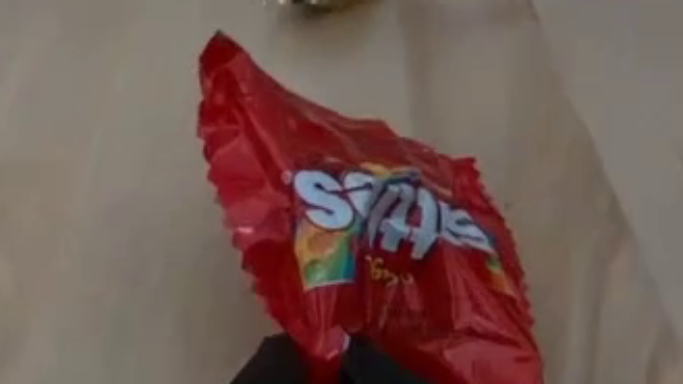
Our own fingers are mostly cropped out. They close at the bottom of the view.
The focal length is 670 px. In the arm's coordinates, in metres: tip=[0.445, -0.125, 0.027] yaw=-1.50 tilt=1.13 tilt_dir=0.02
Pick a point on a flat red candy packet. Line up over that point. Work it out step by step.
Flat red candy packet: at (391, 250)
Going straight down, the gripper lands at: (305, 367)
Error right in the image ≈ 0.011 m
Error up in the image ≈ 0.009 m
Image right, in the arm's axes = (cos(yaw), sin(yaw)) = (cos(-1.50), sin(-1.50)) = (0.071, -0.997)
Image up, in the arm's axes = (-sin(yaw), cos(yaw)) = (0.997, 0.071)
Move = error right × image right + error up × image up = 0.011 × (0.071, -0.997) + 0.009 × (0.997, 0.071) = (0.010, -0.010) m
Target = tip + move = (0.445, -0.125) + (0.010, -0.010) = (0.455, -0.135) m
Length of the move = √(0.010² + (-0.010)²) = 0.014 m
Already lined up (within 0.02 m)? 0.014 < 0.02, so yes
